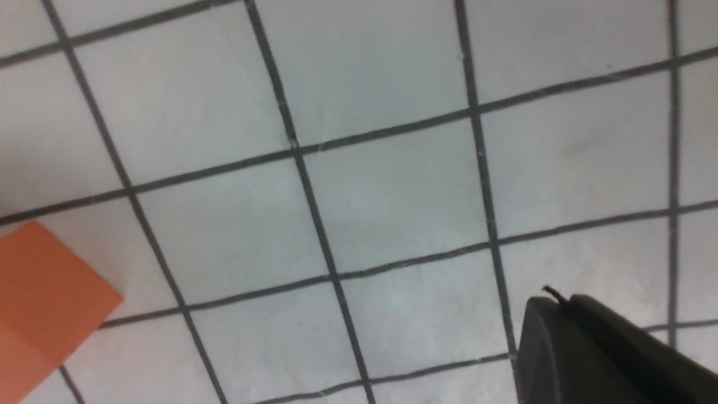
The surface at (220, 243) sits 16.2 centimeters from the camera.
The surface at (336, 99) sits 14.4 centimeters from the camera.
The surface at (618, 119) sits 14.2 centimeters from the camera.
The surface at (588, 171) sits 14.8 centimeters from the camera.
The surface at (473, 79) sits 14.0 centimeters from the camera.
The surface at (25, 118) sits 14.9 centimeters from the camera.
